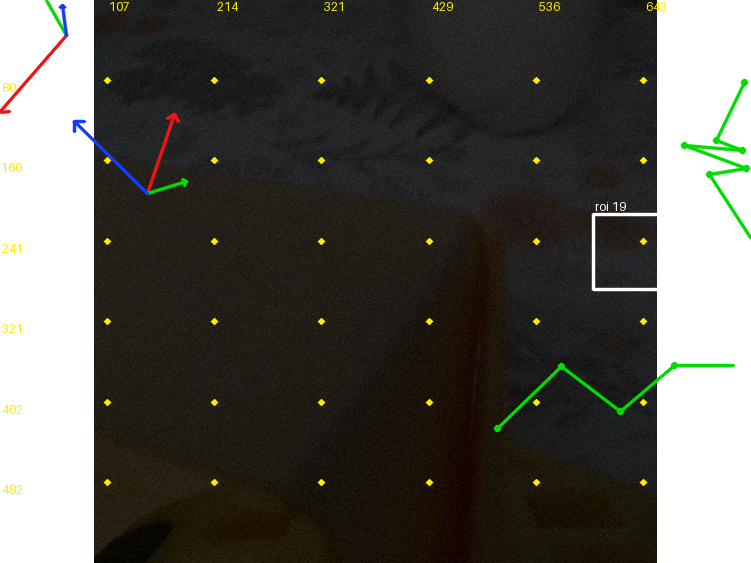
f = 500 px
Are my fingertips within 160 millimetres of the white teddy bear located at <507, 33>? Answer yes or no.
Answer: no
